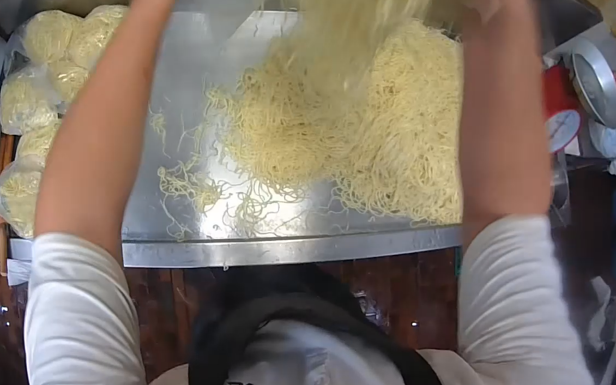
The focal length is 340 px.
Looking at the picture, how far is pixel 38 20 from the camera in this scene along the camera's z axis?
0.507 m

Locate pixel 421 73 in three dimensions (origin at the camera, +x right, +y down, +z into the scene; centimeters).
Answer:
(26.1, -26.2, 69.3)

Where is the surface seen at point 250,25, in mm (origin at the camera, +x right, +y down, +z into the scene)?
(-135, -412, 750)

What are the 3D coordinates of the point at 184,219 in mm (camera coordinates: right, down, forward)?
(-258, 59, 674)

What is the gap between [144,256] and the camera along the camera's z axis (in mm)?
621

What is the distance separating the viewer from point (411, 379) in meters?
0.235

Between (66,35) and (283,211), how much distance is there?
64.8cm

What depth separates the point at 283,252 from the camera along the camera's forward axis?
0.688m

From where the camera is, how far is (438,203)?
76.3cm

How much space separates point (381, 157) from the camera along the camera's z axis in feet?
2.291

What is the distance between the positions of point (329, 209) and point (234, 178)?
216mm

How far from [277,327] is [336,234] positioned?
1.325ft

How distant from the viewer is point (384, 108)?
26.97 inches

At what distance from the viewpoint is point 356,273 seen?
1598 mm

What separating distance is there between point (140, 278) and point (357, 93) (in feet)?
4.131

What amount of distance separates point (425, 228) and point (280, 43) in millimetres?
540

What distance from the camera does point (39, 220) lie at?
9.13 inches
